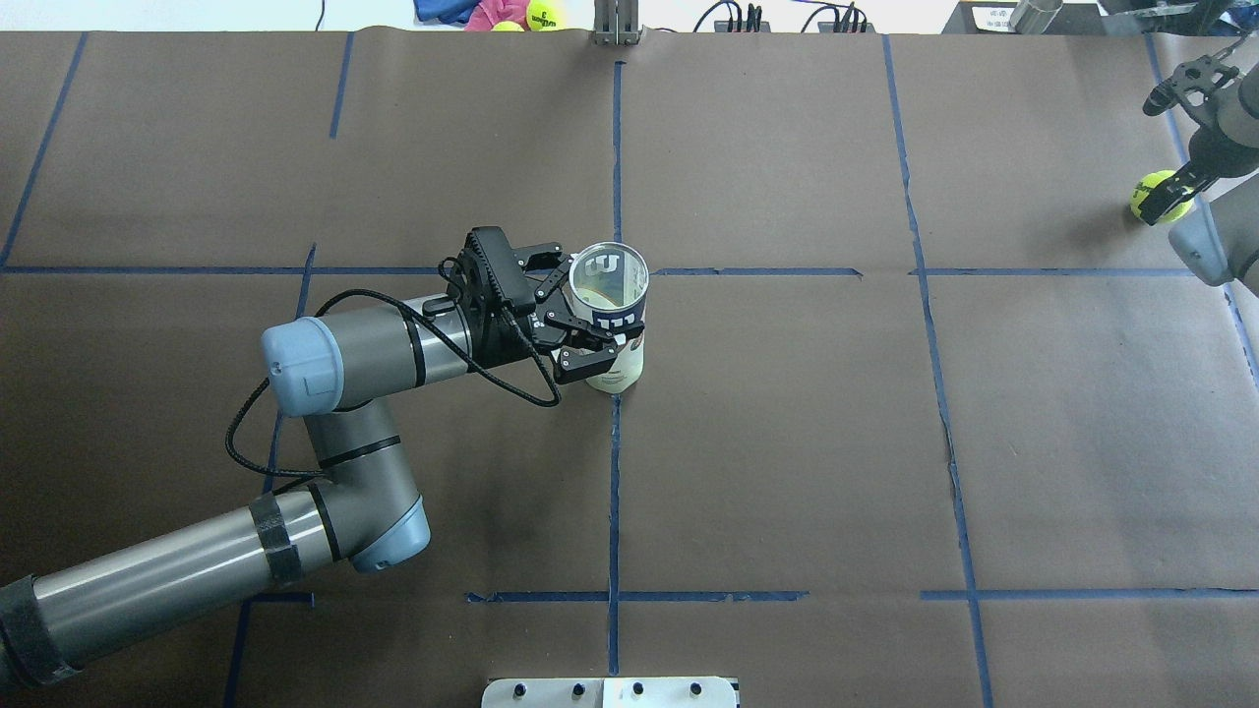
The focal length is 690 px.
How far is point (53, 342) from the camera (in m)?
0.856
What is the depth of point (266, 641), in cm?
73.4
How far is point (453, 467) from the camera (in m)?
0.803
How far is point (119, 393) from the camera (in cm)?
83.0
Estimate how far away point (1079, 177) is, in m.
0.950
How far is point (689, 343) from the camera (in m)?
0.862
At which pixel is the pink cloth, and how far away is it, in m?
(487, 14), 1.160 m
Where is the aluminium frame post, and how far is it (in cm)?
(616, 22), 99.0 cm
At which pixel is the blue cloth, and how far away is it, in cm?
(455, 11), 117.0 cm
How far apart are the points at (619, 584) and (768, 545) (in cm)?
17.5
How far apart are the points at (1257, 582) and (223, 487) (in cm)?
117.2
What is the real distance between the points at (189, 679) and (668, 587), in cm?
51.1
